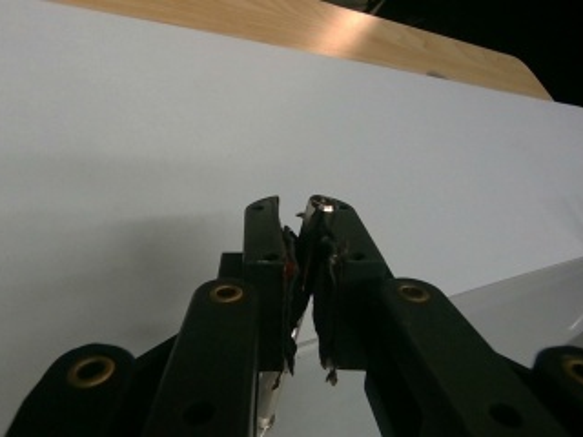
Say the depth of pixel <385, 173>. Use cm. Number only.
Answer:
21.1
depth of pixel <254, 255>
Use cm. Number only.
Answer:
8.1
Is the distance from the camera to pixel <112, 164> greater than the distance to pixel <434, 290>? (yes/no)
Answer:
yes
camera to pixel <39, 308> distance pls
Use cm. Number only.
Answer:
9.9
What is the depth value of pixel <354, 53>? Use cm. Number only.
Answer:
30.5
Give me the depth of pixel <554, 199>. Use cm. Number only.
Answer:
30.9
